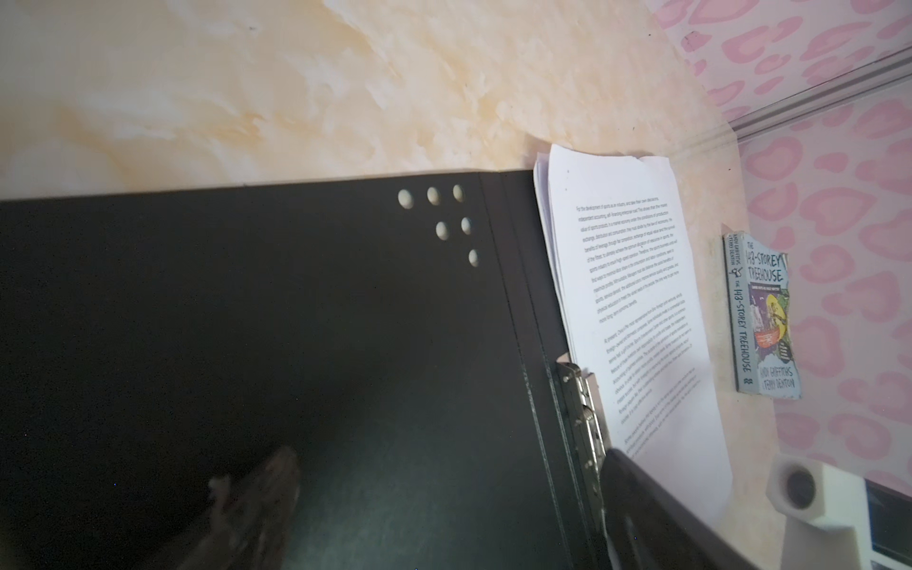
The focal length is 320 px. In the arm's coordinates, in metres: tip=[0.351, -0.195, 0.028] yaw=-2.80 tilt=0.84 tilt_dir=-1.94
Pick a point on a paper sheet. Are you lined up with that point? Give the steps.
Paper sheet: pixel (619, 248)
Where the gripper would land if lowered straight down: (391, 440)
Offset right in the picture ≈ 0.193 m
Offset up in the picture ≈ 0.095 m
Picture right, in the arm's axes = (cos(yaw), sin(yaw)) = (cos(-2.80), sin(-2.80)) = (-0.942, -0.335)
Picture up, in the arm's axes = (-sin(yaw), cos(yaw)) = (0.335, -0.942)
Move = offset right · picture right + offset up · picture up = 0.193 · (-0.942, -0.335) + 0.095 · (0.335, -0.942) = (-0.150, -0.154) m
Goal = tip + move = (0.351, -0.195) + (-0.150, -0.154) = (0.201, -0.349) m
Length of the move = √((-0.150)² + (-0.154)²) = 0.215 m
Lined up (within 0.02 m)? 0.215 ≥ 0.02, so no
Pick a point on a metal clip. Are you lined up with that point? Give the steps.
Metal clip: pixel (584, 404)
Where the gripper would land if lowered straight down: (391, 440)
Offset right in the picture ≈ 0.123 m
Offset up in the picture ≈ -0.003 m
Picture right, in the arm's axes = (cos(yaw), sin(yaw)) = (cos(-2.80), sin(-2.80)) = (-0.942, -0.335)
Picture up, in the arm's axes = (-sin(yaw), cos(yaw)) = (0.335, -0.942)
Move = offset right · picture right + offset up · picture up = 0.123 · (-0.942, -0.335) + (-0.003) · (0.335, -0.942) = (-0.117, -0.038) m
Goal = tip + move = (0.351, -0.195) + (-0.117, -0.038) = (0.234, -0.233) m
Length of the move = √((-0.117)² + (-0.038)²) = 0.123 m
Lined up (within 0.02 m)? 0.123 ≥ 0.02, so no
